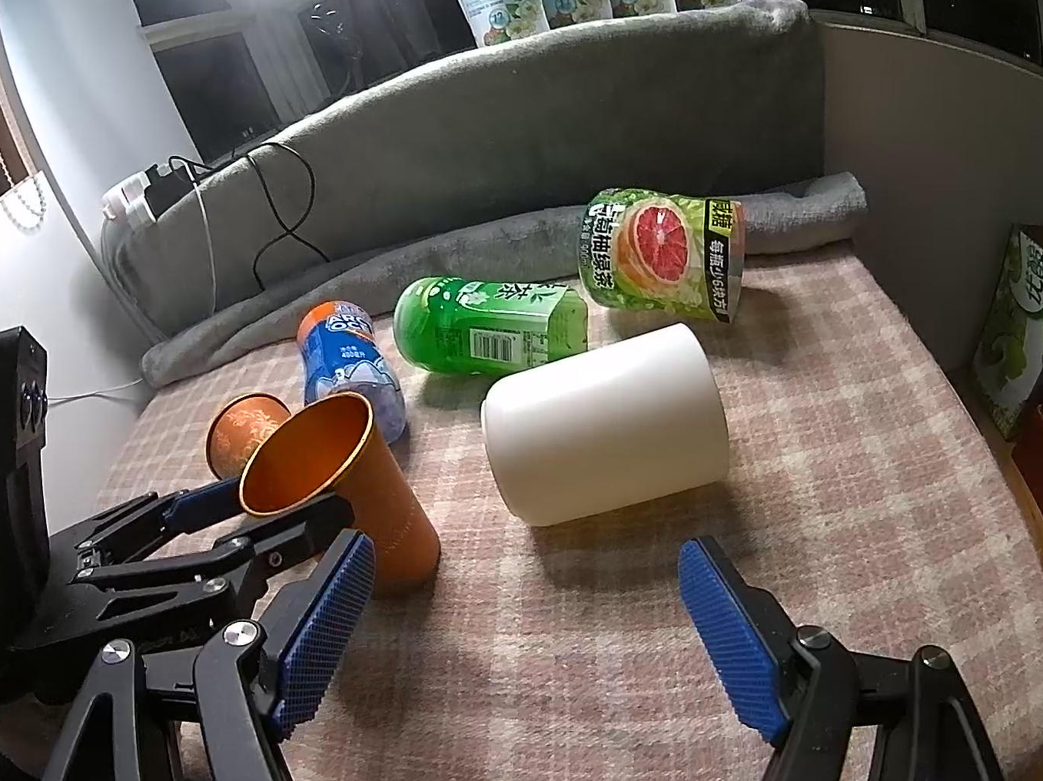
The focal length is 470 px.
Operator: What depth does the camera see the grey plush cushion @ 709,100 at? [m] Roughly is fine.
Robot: 0.29 meters
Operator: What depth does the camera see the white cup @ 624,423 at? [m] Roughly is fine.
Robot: 0.18 meters
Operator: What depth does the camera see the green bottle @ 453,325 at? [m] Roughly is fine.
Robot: 0.28 meters
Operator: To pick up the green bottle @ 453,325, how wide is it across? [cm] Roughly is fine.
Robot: 6 centimeters
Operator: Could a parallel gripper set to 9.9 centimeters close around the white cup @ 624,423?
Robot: yes
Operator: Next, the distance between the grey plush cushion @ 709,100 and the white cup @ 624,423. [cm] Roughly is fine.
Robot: 30 centimeters
